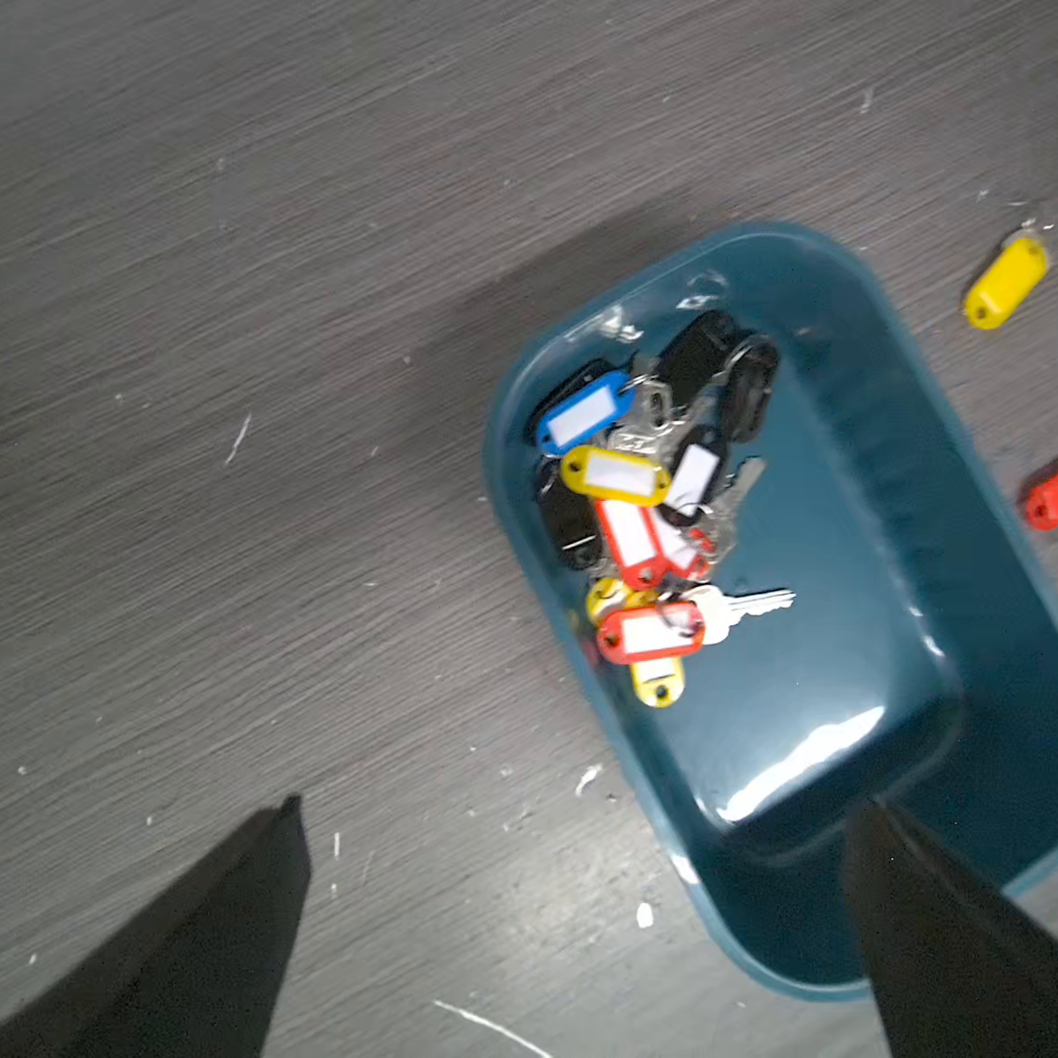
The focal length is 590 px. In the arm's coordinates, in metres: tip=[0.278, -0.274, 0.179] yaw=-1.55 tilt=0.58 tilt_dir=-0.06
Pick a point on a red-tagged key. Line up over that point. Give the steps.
Red-tagged key: at (646, 633)
Going straight down, the gripper lands at: (540, 678)
Error right in the picture ≈ 0.045 m
Error up in the picture ≈ 0.019 m
Picture right, in the arm's axes = (cos(yaw), sin(yaw)) = (cos(-1.55), sin(-1.55)) = (0.021, -1.000)
Picture up, in the arm's axes = (-sin(yaw), cos(yaw)) = (1.000, 0.021)
Move = error right * picture right + error up * picture up = 0.045 * (0.021, -1.000) + 0.019 * (1.000, 0.021) = (0.020, -0.045) m
Goal = tip + move = (0.278, -0.274) + (0.020, -0.045) = (0.298, -0.319) m
Distance to move = sqrt(0.020^2 + (-0.045)^2) = 0.049 m
Lined up to begin with (within 0.02 m)? 0.049 >= 0.02, so no
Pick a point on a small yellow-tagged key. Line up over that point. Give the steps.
Small yellow-tagged key: at (1017, 270)
Going straight down, the gripper lands at: (540, 678)
Error right in the picture ≈ 0.228 m
Error up in the picture ≈ 0.179 m
Picture right, in the arm's axes = (cos(yaw), sin(yaw)) = (cos(-1.55), sin(-1.55)) = (0.021, -1.000)
Picture up, in the arm's axes = (-sin(yaw), cos(yaw)) = (1.000, 0.021)
Move = error right * picture right + error up * picture up = 0.228 * (0.021, -1.000) + 0.179 * (1.000, 0.021) = (0.184, -0.224) m
Goal = tip + move = (0.278, -0.274) + (0.184, -0.224) = (0.462, -0.498) m
Distance to move = sqrt(0.184^2 + (-0.224)^2) = 0.290 m
Lined up to begin with (within 0.02 m)? 0.290 >= 0.02, so no
